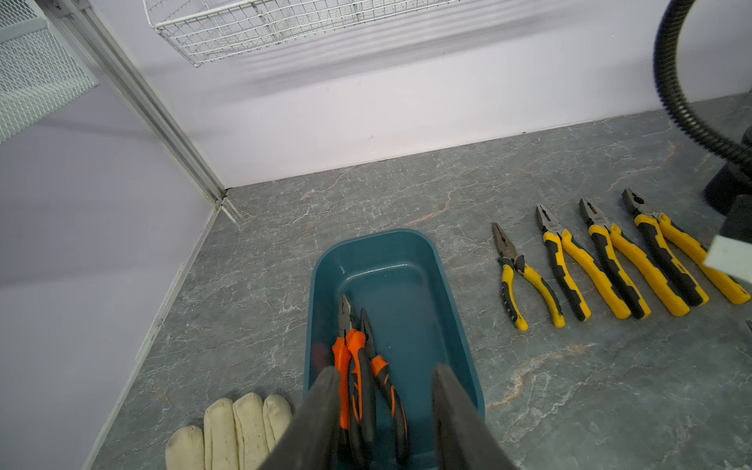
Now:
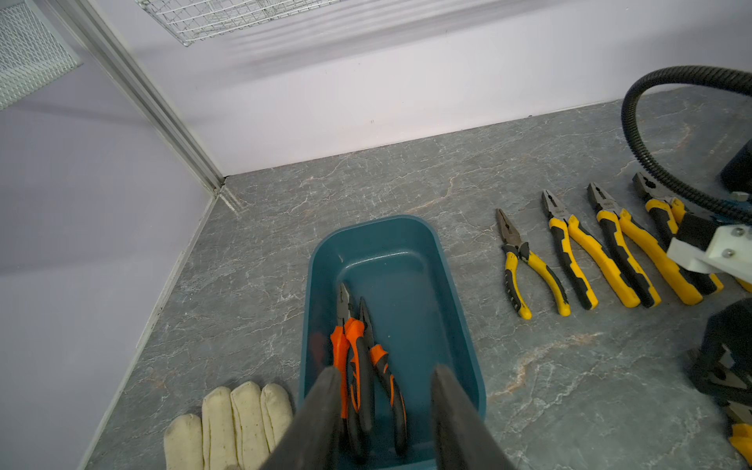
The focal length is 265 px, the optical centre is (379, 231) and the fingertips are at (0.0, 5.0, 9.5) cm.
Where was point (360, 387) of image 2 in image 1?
[361, 398]
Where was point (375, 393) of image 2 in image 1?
[376, 404]
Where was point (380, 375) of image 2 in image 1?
[381, 385]
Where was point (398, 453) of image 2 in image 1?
[400, 464]
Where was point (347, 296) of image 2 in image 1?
[348, 307]
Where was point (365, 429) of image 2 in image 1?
[367, 440]
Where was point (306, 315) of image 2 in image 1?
[308, 326]
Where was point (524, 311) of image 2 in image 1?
[520, 322]
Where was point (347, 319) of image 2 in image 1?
[348, 330]
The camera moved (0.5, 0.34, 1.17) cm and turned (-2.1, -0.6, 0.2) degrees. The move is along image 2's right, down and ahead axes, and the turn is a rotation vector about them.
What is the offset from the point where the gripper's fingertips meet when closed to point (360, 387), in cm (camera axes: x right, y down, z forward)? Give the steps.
In image 1: (361, 398)
Lens distortion: small
With the camera's turn undone = (361, 398) rotated by (2.1, 0.6, -0.2) degrees = (365, 385)
Disparity in x = 365 - 360 = 5 px, too small to triangulate
Estimated depth ~ 26.7 cm
Right of the camera ~ -2.0 cm
Down from the camera ~ 14.8 cm
From the fingertips = (right, down, depth) - fingertips = (-2.0, 14.8, 26.7) - (0.0, 5.0, 9.5) = (-2.0, 9.8, 17.2) cm
Between the fingers? no
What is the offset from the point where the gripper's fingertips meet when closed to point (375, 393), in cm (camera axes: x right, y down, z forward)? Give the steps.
In image 1: (376, 404)
Lens distortion: small
With the camera's turn undone = (376, 404) rotated by (2.1, 0.6, -0.2) degrees = (379, 390)
Disparity in x = 379 - 375 = 4 px, too small to triangulate
Estimated depth ~ 27.5 cm
Right of the camera ~ -0.5 cm
Down from the camera ~ 15.8 cm
From the fingertips = (right, down, depth) - fingertips = (-0.5, 15.8, 27.5) - (0.0, 5.0, 9.5) = (-0.5, 10.8, 18.0) cm
Between the fingers? no
